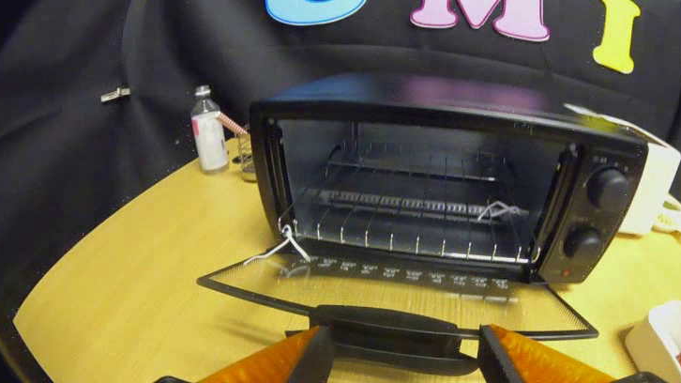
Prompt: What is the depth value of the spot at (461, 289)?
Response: ~25.3 centimetres.

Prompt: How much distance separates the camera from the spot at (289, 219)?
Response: ~29.6 centimetres.

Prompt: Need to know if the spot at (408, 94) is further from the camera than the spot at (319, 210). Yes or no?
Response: No.

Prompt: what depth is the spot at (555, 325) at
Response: ~19.5 centimetres.

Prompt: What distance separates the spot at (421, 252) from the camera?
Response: ~27.3 centimetres.

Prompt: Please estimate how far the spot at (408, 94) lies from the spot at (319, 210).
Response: ~17.9 centimetres.

